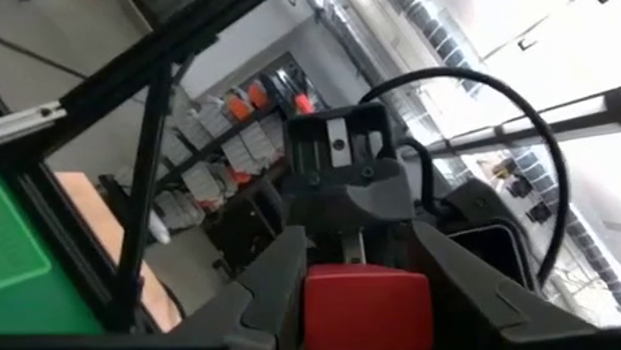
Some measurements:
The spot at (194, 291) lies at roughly 2.53m from the camera.
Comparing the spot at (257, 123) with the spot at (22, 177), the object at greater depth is the spot at (257, 123).
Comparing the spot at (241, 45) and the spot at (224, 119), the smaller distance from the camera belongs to the spot at (224, 119).
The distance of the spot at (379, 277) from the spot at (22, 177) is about 0.54m.
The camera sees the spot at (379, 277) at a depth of 0.08m.
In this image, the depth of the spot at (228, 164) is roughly 2.55m.
